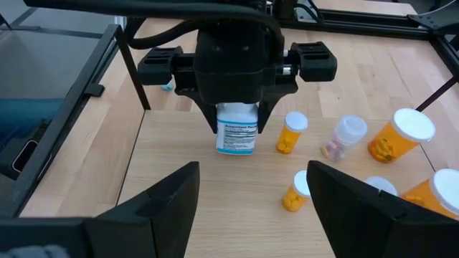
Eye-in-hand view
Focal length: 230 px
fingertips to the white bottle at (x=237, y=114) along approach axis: 0.15 metres.
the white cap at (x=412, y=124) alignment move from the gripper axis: Right by 0.20 metres; down by 0.03 metres.
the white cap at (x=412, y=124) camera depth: 0.27 metres.
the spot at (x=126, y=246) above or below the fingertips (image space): Below.
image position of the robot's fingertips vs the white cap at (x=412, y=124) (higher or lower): Lower.
